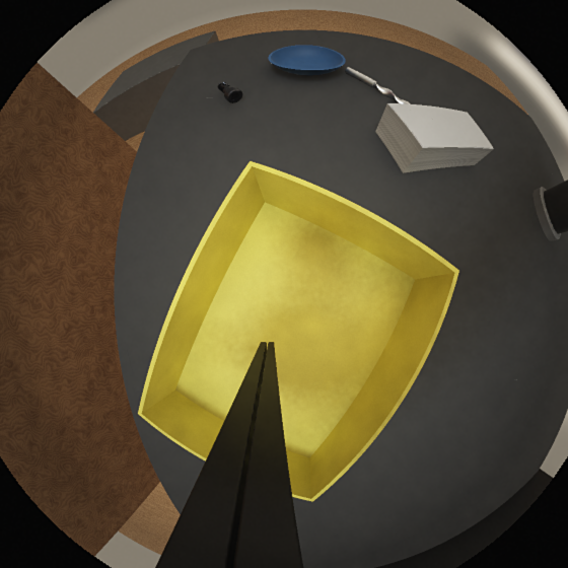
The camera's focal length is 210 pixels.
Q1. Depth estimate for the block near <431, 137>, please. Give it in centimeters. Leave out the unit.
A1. 10.4

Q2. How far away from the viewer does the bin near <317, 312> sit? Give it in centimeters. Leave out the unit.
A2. 13.9

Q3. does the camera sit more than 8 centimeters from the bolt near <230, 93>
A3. yes

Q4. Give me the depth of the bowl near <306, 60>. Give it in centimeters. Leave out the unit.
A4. 15.8

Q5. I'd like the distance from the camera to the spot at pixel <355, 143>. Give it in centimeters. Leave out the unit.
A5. 14.9

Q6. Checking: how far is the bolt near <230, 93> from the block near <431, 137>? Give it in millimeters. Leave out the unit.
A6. 196

